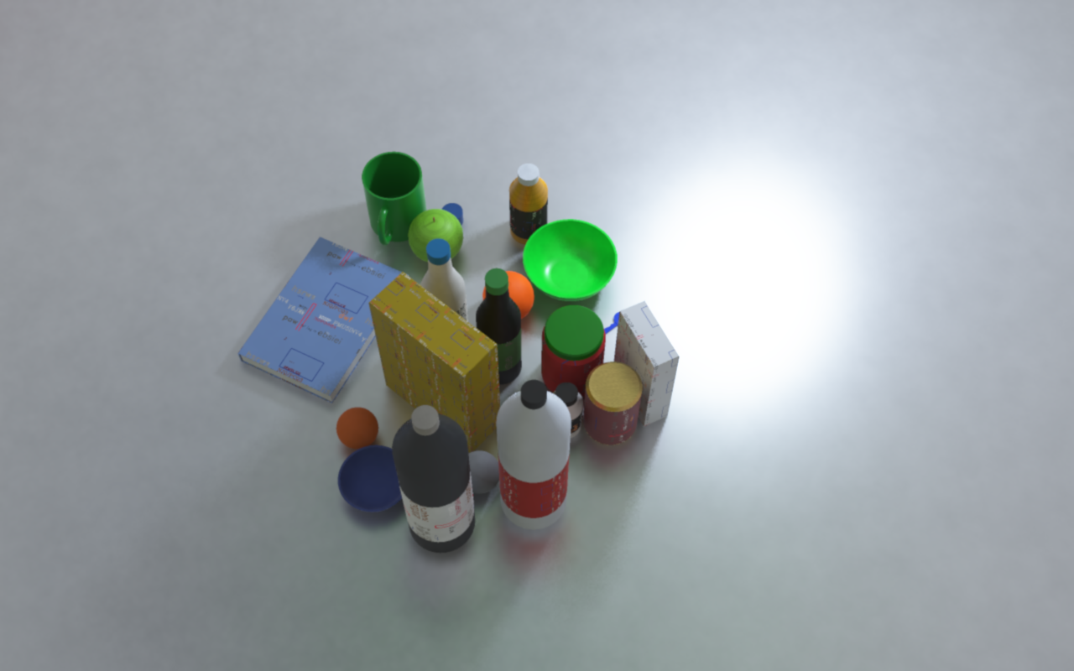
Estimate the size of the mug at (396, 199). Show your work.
True span ≈ 13.1 cm
Edge pixels: (387, 152), (404, 240)
Span in the image = √((404 - 387)² + (240 - 152)²) = 90 px
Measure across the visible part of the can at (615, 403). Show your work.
True span ≈ 6.9 cm
Edge pixels: (585, 399), (638, 407)
Span in the image = √((638 - 585)² + (407 - 399)²) = 54 px
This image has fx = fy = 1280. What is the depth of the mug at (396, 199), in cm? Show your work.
Distance = focal length × true span / span in the image = 1280 × 13.1 / 90 = 186.3 cm
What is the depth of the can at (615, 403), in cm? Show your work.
Distance = focal length × true span / span in the image = 1280 × 6.9 / 54 = 163.6 cm
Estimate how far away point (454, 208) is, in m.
1.918
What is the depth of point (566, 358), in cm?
169.1
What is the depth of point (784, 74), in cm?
208.1
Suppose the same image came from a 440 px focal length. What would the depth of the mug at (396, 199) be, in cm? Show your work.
Distance = focal length × true span / span in the image = 440 × 13.1 / 90 = 64.0 cm
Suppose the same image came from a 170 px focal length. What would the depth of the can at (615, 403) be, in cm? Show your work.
Distance = focal length × true span / span in the image = 170 × 6.9 / 54 = 21.7 cm
